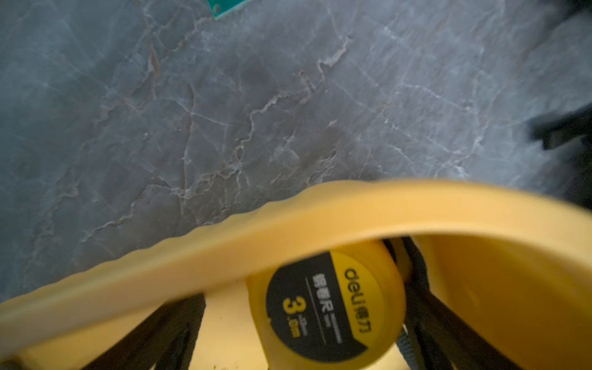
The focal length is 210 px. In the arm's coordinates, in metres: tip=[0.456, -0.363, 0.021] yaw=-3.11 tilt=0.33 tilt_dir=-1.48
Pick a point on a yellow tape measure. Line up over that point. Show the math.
Yellow tape measure: pixel (327, 307)
Going straight down, the gripper lands at: (298, 297)
Gap right in the image ≈ 0.010 m
Gap up in the image ≈ 0.014 m (as if seen from straight overhead; perspective puts the point's pixel below the landing spot)
Image right, in the arm's axes = (cos(yaw), sin(yaw)) = (cos(-3.11), sin(-3.11)) = (-1.000, -0.032)
Image up, in the arm's axes = (-sin(yaw), cos(yaw)) = (0.032, -1.000)
Move = gap right × image right + gap up × image up = 0.010 × (-1.000, -0.032) + 0.014 × (0.032, -1.000) = (-0.010, -0.014) m
Target = tip + move = (0.456, -0.363) + (-0.010, -0.014) = (0.446, -0.377) m
Distance to move = √((-0.010)² + (-0.014)²) = 0.017 m
Lined up before the move (within 0.02 m)? 0.017 < 0.02, so yes
